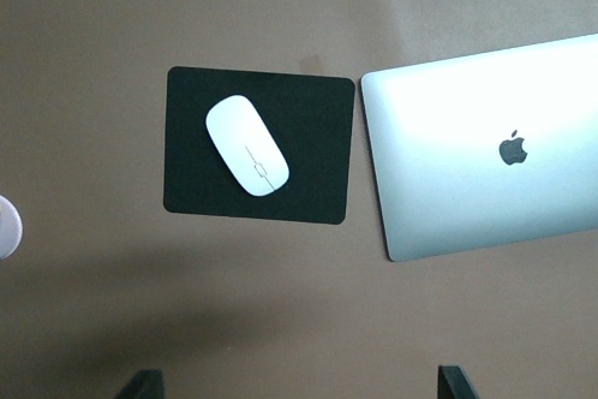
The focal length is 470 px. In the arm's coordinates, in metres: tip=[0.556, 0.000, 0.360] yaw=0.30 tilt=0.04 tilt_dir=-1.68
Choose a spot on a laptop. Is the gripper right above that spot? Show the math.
Laptop: pixel (519, 143)
Going straight down, the gripper lands at: (329, 215)
Gap right in the picture ~ 0.209 m
Gap up in the picture ~ 0.078 m
Picture right, in the arm's axes = (cos(yaw), sin(yaw)) = (cos(0.30), sin(0.30)) = (0.955, 0.296)
Picture up, in the arm's axes = (-sin(yaw), cos(yaw)) = (-0.296, 0.955)
Move = gap right * picture right + gap up * picture up = 0.209 * (0.955, 0.296) + 0.078 * (-0.296, 0.955) = (0.177, 0.136) m
Target = tip + move = (0.556, 0.000) + (0.177, 0.136) = (0.733, 0.136) m
Distance to move = sqrt(0.177**2 + 0.136**2) = 0.223 m
Lined up (within 0.02 m)? 0.223 >= 0.02, so no
